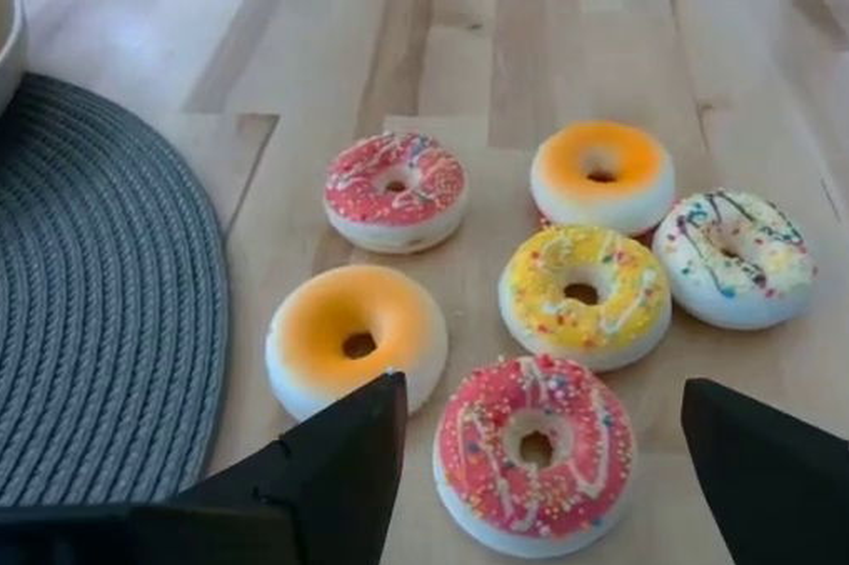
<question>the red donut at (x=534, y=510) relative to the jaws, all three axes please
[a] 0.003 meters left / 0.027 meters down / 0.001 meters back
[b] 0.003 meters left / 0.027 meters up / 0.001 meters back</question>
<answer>a</answer>
